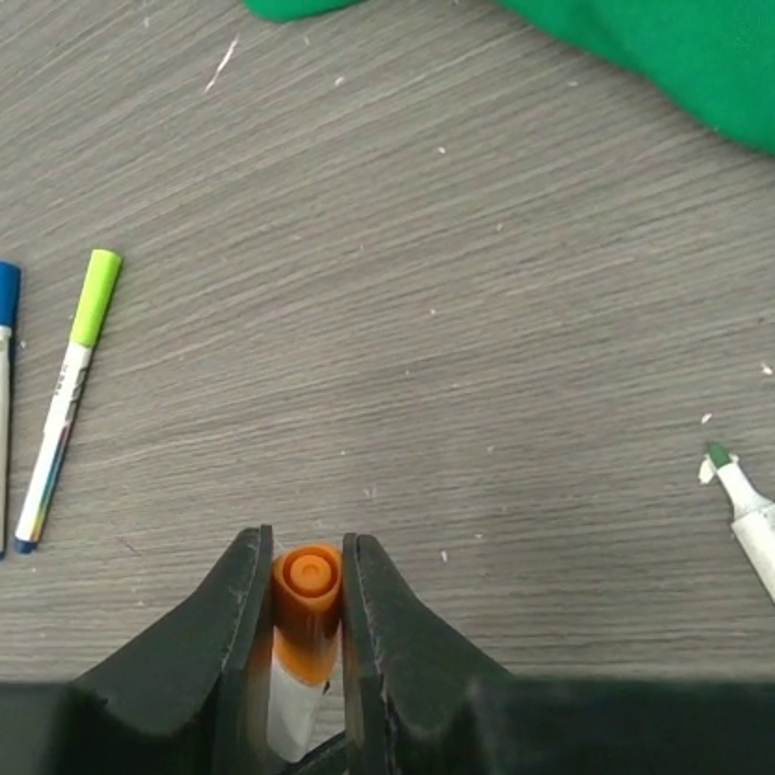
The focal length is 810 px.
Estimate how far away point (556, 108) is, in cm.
24.0
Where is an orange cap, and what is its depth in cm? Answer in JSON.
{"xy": [306, 569], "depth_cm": 13.0}
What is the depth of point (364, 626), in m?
0.098
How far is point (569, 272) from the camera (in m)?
0.235
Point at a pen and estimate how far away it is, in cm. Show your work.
Pixel: (103, 269)
Endpoints: (22, 552), (108, 251)
Apparent size = sqrt((108 - 22)**2 + (552 - 251)**2) = 313 px
Real size ~ 14.0 cm
Distance = focal length * real size / apparent size = 810 * 14.0 / 313 = 36.2 cm
